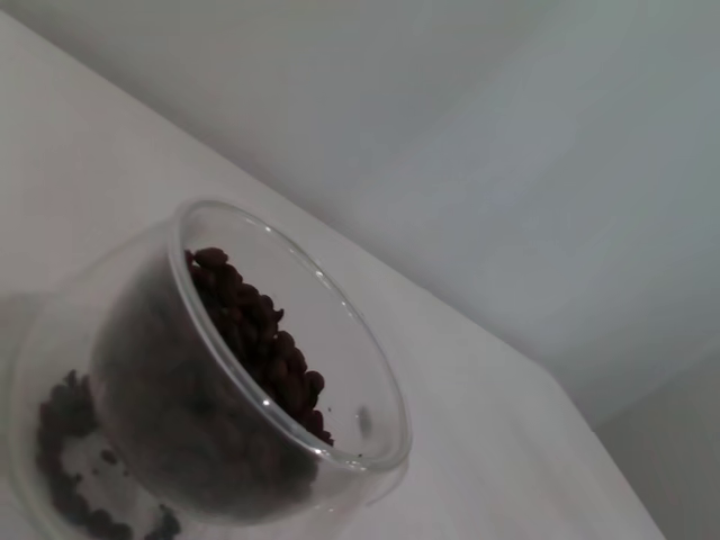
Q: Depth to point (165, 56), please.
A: Depth: 40.6 cm.
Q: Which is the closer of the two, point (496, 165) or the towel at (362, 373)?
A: I can't spot any towel.
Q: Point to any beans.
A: (253, 339)
